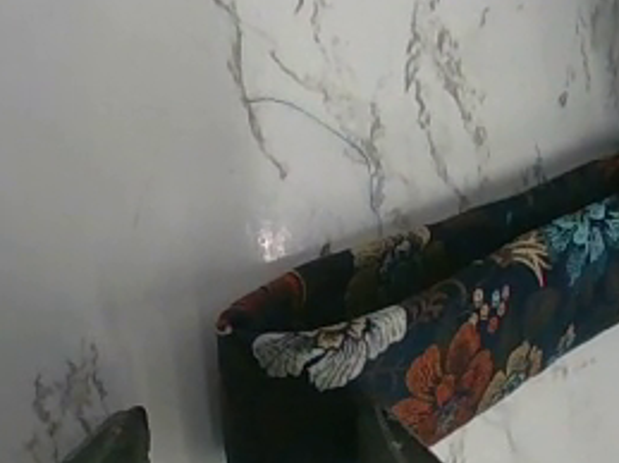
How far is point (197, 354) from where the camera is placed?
6.15 inches

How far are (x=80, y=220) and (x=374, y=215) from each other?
5.9 centimetres

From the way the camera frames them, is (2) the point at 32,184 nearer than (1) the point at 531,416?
Yes

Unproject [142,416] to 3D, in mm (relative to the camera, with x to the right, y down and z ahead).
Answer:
(-26, 28, 141)

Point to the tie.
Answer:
(534, 275)

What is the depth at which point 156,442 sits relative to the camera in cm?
15.3

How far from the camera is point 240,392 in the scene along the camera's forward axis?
145 mm

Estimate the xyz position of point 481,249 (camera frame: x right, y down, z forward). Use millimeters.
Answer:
(33, 4, 185)

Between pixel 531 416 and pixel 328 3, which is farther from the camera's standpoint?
pixel 531 416

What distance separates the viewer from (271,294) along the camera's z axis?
0.157m

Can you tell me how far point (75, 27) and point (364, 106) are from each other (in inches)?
2.25

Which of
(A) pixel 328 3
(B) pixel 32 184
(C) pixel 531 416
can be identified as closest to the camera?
(B) pixel 32 184

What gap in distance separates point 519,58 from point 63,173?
103 mm

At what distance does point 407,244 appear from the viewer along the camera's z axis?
0.177 meters

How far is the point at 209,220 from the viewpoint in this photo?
0.513 ft

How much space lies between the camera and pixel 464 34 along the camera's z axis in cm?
18.9

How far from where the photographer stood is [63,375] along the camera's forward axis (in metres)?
0.142

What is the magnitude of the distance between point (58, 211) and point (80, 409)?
0.031m
